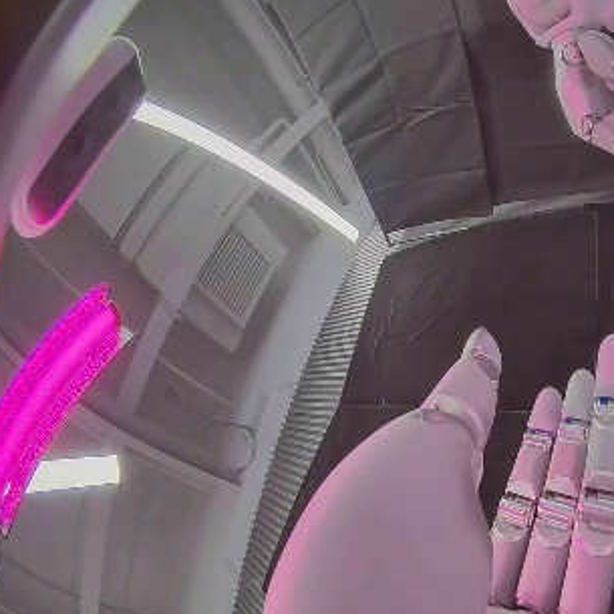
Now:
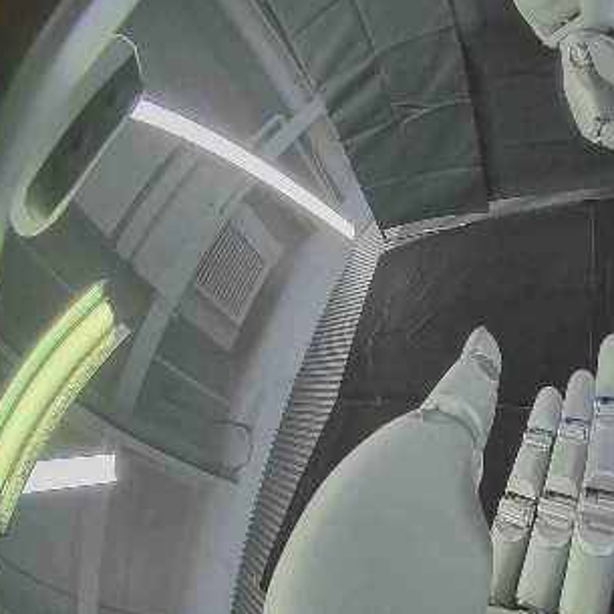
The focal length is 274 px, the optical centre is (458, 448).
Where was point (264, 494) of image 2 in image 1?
[267, 496]
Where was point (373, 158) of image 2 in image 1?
[377, 161]
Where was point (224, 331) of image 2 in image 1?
[228, 333]
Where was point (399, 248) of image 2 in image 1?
[402, 252]
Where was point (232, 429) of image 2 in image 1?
[235, 431]
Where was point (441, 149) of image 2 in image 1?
[445, 153]
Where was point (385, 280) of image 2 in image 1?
[389, 284]
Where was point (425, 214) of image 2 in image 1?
[428, 218]
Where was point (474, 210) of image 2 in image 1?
[477, 214]
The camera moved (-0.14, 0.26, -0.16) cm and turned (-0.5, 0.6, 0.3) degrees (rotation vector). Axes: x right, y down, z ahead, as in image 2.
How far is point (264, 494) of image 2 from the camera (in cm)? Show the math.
Same point in image 1: (267, 496)
Lens distortion: too large to triangulate
Depth by eye ≈ 139.4 cm
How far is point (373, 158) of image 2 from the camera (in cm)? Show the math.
Same point in image 1: (377, 161)
Lens distortion: too large to triangulate
Depth by eye ≈ 93.3 cm
